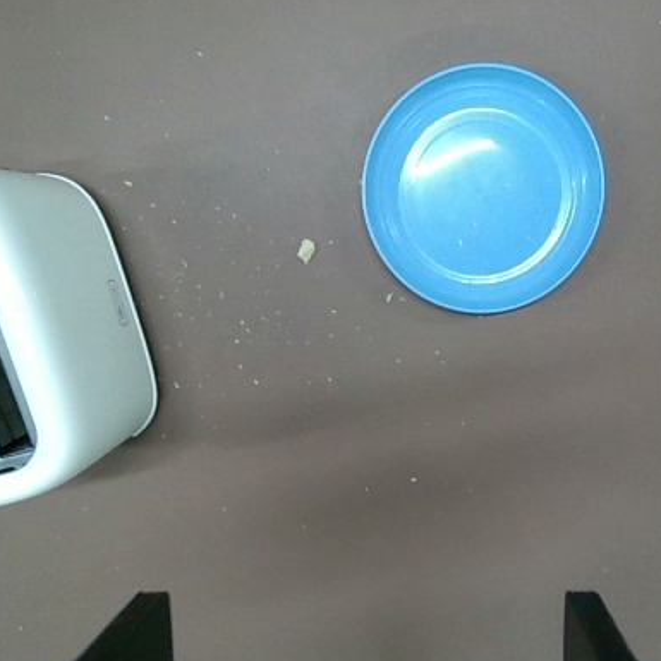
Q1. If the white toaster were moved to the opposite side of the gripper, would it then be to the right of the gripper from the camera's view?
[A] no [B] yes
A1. [B] yes

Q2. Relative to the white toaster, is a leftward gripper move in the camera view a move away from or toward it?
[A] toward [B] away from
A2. [A] toward

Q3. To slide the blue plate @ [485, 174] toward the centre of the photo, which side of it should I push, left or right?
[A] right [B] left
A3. [A] right

